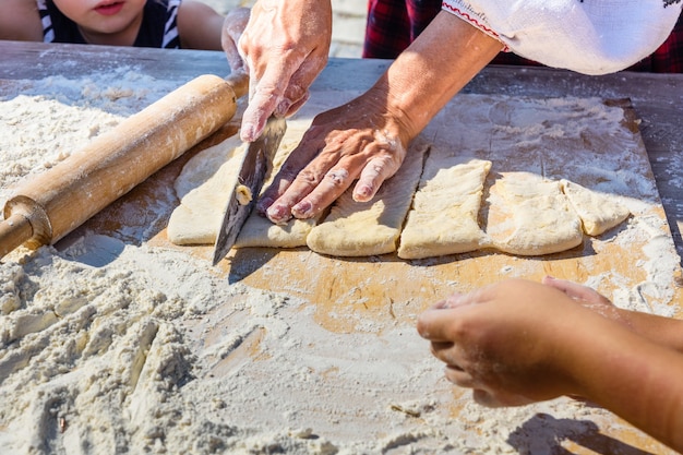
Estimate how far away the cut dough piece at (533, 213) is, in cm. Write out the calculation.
Edge pixels: (484, 221), (581, 221)
Real size ≈ 9.2 cm
Size in the image = 581 − 484 = 97 px
Focal length ≈ 780 px
Distance from the camera = focal length × real size ÷ size in the image = 780 × 9.2 ÷ 97 = 74.0 cm
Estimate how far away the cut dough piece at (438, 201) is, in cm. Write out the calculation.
Edge pixels: (431, 155), (431, 257)
Real size ≈ 9.8 cm
Size in the image = 257 − 155 = 102 px
Distance from the camera = focal length × real size ÷ size in the image = 780 × 9.8 ÷ 102 = 74.9 cm
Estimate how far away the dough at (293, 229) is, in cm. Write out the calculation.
Edge pixels: (309, 119), (253, 247)
Real size ≈ 13.1 cm
Size in the image = √((309 − 253)² + (247 − 119)²) = 140 px
Distance from the camera = focal length × real size ÷ size in the image = 780 × 13.1 ÷ 140 = 73.0 cm
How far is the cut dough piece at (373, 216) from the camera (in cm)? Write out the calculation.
Edge pixels: (314, 252), (427, 140)
Real size ≈ 14.9 cm
Size in the image = √((427 − 314)² + (252 − 140)²) = 159 px
Distance from the camera = focal length × real size ÷ size in the image = 780 × 14.9 ÷ 159 = 73.1 cm
